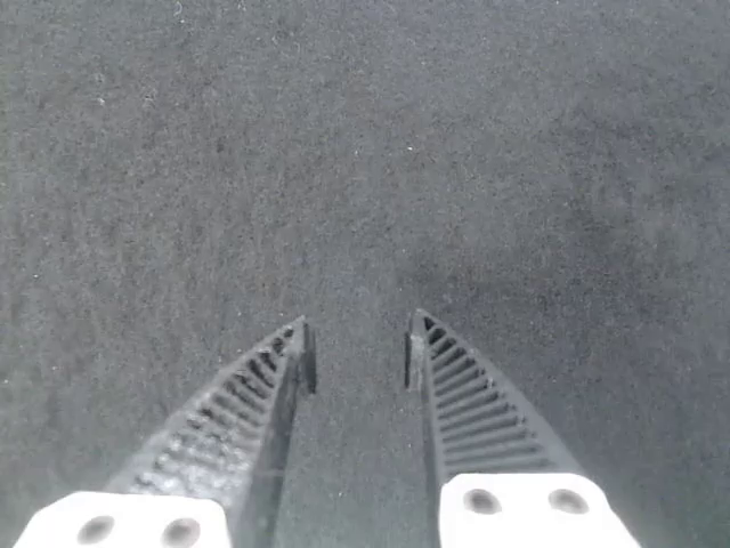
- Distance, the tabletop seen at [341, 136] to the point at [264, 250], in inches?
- It comes to 2.1 inches.
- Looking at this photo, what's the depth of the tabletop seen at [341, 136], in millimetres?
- It's about 201 millimetres away.
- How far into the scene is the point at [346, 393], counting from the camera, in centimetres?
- It's roughly 18.1 centimetres from the lens.
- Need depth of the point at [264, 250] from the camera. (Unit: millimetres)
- Close to 193 millimetres.
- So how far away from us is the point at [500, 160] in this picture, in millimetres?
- The camera is 197 millimetres from the point at [500, 160].
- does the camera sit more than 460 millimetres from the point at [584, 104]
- No
